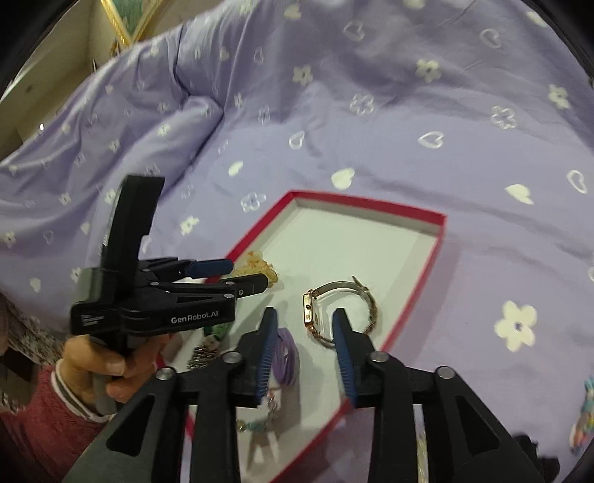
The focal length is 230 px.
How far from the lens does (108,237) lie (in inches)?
4.03

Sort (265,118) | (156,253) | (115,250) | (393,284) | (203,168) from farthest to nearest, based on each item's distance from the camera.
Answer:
(203,168) → (265,118) → (156,253) → (393,284) → (115,250)

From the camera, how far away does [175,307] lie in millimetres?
125

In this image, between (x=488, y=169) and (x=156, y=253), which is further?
(x=156, y=253)

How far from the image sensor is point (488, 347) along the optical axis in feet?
0.393

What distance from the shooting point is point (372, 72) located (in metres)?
0.284

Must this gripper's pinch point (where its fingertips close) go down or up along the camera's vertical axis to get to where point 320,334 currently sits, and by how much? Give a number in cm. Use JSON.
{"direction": "down", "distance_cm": 2.9}

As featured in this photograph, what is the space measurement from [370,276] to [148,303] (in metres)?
0.182

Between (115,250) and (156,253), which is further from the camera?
(156,253)

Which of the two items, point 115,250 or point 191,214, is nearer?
point 115,250

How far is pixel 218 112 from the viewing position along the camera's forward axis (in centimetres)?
57.0

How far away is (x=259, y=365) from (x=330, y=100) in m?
0.430

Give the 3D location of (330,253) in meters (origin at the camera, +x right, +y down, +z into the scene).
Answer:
(0.031, -0.002, 0.243)

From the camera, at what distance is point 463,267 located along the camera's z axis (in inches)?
6.58

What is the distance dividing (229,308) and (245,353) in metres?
0.069

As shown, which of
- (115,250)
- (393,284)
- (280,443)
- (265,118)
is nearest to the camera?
(115,250)

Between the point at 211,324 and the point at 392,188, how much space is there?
24.6 cm

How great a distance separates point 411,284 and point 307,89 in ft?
1.329

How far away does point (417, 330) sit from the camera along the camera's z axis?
15.6cm

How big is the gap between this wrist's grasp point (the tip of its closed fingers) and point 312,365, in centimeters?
6.8

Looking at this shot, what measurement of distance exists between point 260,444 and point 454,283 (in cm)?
21.0

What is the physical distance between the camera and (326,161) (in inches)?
13.38

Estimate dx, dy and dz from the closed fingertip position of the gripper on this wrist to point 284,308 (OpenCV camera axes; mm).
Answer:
(-18, 16, 91)

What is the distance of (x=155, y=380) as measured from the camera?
0.061 meters

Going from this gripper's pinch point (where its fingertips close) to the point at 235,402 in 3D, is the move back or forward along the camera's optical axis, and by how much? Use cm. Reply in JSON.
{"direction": "back", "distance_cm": 6.4}

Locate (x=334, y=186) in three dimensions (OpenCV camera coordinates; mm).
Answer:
(47, -97, 314)

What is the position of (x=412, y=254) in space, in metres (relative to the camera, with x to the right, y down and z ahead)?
(0.105, -0.001, 0.199)
